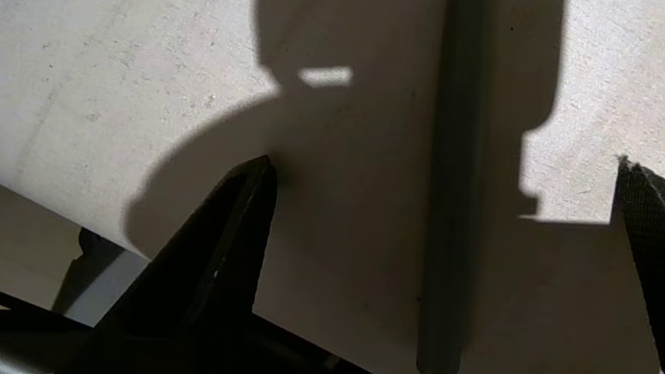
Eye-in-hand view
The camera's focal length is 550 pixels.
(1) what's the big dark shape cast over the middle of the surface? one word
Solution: shadow
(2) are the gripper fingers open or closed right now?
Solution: open
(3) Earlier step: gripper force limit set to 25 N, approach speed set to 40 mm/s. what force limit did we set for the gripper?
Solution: The gripper force limit was set to 25 N.
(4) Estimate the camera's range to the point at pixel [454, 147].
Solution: 11.8 cm
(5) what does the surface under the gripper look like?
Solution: It's a pale, flat surface with light speckles and scuffs, partly in shade.
